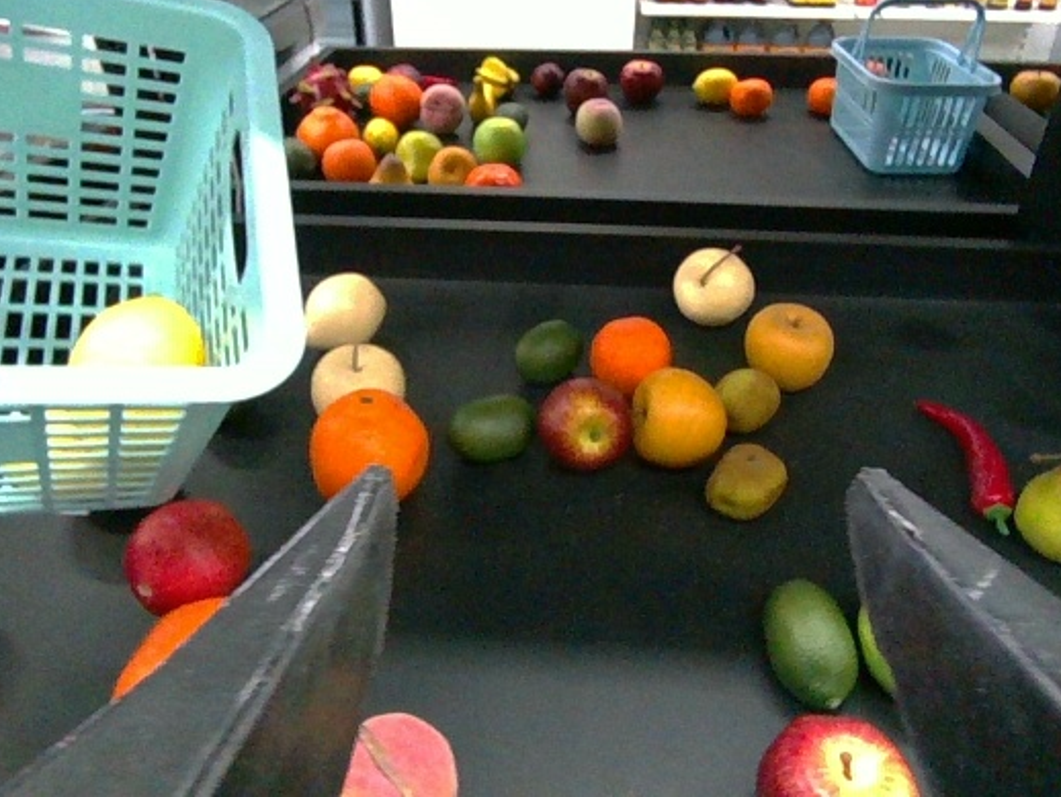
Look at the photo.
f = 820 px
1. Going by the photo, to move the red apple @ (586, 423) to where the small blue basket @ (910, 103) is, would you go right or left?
right
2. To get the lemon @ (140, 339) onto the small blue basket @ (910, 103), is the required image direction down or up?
up
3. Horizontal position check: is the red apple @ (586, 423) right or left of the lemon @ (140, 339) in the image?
right
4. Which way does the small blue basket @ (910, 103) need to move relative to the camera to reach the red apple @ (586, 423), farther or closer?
closer
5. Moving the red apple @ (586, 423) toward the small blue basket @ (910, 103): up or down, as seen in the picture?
up
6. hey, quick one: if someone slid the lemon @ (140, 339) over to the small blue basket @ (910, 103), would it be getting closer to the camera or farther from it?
farther
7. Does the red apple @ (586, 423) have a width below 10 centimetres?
yes
